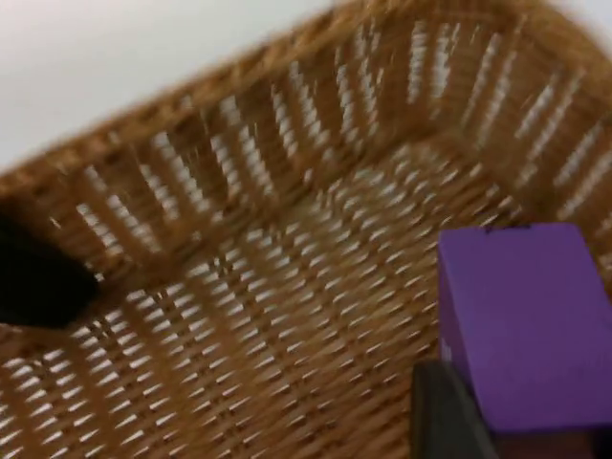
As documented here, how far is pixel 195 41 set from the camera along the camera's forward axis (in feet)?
1.53

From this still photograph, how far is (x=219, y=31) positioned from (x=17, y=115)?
16.8 cm

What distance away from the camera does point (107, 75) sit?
0.46 meters

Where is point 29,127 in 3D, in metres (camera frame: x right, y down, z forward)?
(-0.206, -0.089, 0.440)

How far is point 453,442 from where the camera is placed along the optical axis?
82 millimetres

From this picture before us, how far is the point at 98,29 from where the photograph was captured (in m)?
0.47

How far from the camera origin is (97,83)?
454 mm

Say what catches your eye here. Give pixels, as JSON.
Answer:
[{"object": "purple block", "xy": [521, 320]}]

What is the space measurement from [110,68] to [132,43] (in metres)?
0.03

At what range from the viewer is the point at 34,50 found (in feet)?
1.54

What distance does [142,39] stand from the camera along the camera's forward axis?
18.49 inches

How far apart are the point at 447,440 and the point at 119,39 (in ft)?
1.52

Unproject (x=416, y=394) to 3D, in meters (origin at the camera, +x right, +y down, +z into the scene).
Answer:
(0.020, 0.027, 0.107)

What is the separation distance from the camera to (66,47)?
46.8 centimetres
